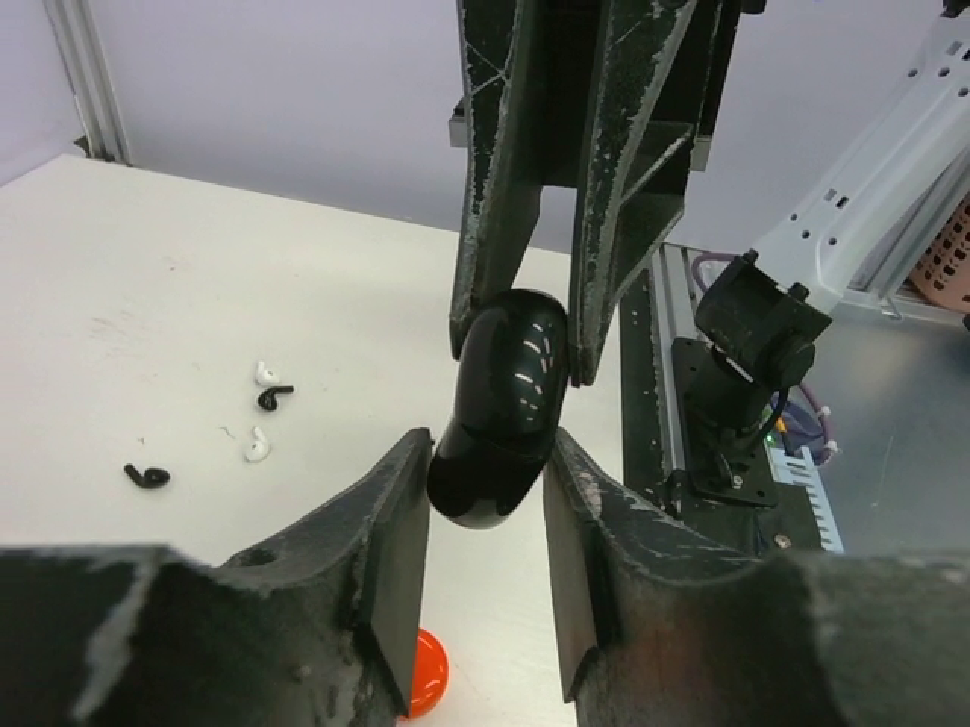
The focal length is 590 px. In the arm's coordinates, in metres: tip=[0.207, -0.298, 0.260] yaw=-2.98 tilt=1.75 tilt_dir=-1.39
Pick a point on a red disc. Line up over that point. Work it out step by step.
Red disc: pixel (429, 682)
Spot straight below the gripper: (484, 438)
Gap right in the picture ~ -0.009 m
Gap up in the picture ~ 0.031 m (as if seen from straight overhead; perspective puts the point's pixel below the landing spot)
Picture right, in the arm's axes = (cos(yaw), sin(yaw)) = (cos(-2.98), sin(-2.98)) = (-0.987, -0.161)
Picture up, in the arm's axes = (-sin(yaw), cos(yaw)) = (0.161, -0.987)
Move = gap right * picture right + gap up * picture up = -0.009 * (-0.987, -0.161) + 0.031 * (0.161, -0.987) = (0.014, -0.029) m
Target = tip + move = (0.207, -0.298) + (0.014, -0.029) = (0.221, -0.327) m
Distance to move = sqrt(0.014**2 + (-0.029)**2) = 0.032 m
Already lined up (within 0.02 m)? 0.032 >= 0.02, so no
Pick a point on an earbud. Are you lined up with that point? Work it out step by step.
Earbud: pixel (258, 453)
Spot straight below the gripper: (484, 438)
Gap right in the picture ~ -0.145 m
Gap up in the picture ~ 0.184 m (as if seen from straight overhead; perspective puts the point's pixel below the landing spot)
Picture right, in the arm's axes = (cos(yaw), sin(yaw)) = (cos(-2.98), sin(-2.98)) = (-0.987, -0.161)
Picture up, in the arm's axes = (-sin(yaw), cos(yaw)) = (0.161, -0.987)
Move = gap right * picture right + gap up * picture up = -0.145 * (-0.987, -0.161) + 0.184 * (0.161, -0.987) = (0.173, -0.158) m
Target = tip + move = (0.207, -0.298) + (0.173, -0.158) = (0.380, -0.456) m
Distance to move = sqrt(0.173**2 + (-0.158)**2) = 0.234 m
Lined up (within 0.02 m)? 0.234 >= 0.02, so no
